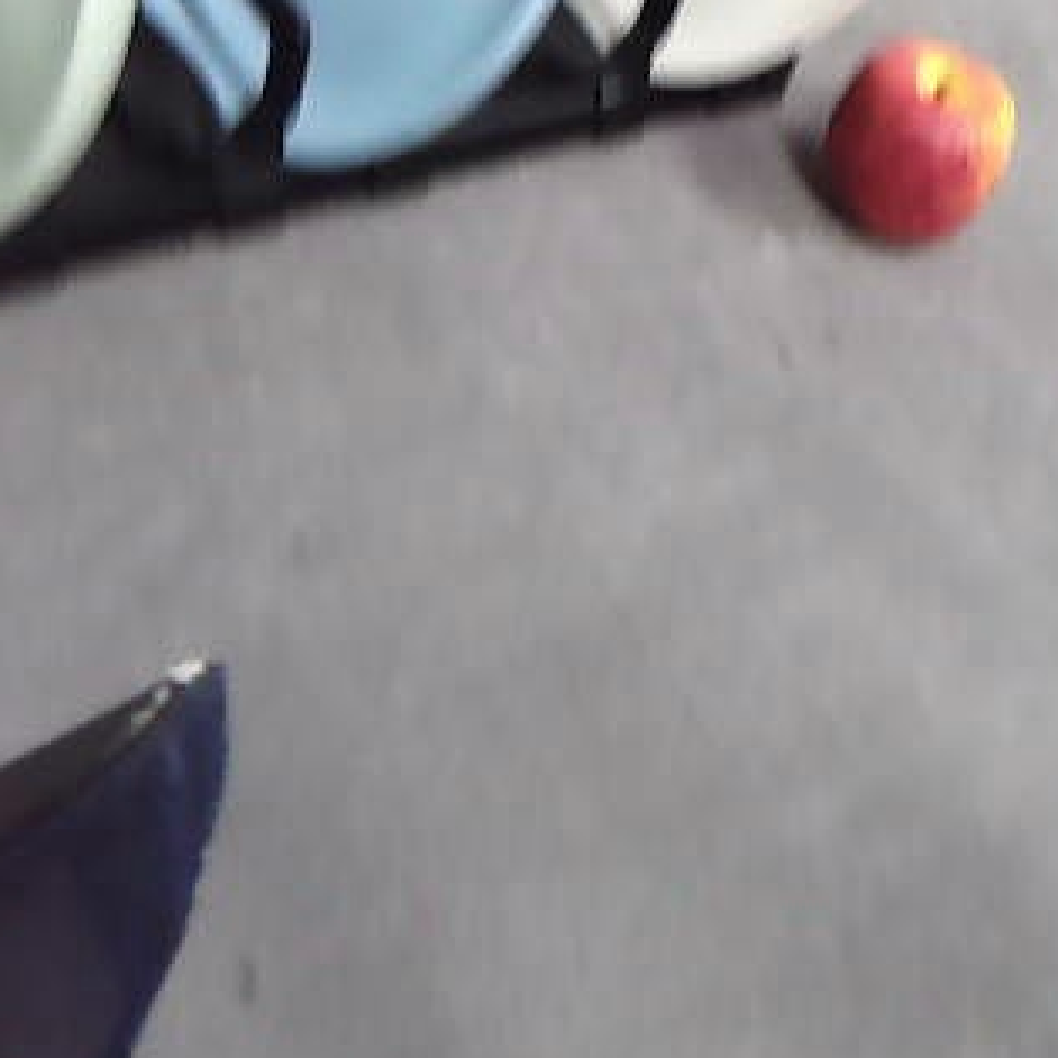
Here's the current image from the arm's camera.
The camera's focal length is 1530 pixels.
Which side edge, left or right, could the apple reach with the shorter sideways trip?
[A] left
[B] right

B

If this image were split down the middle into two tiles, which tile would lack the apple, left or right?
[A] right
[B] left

B

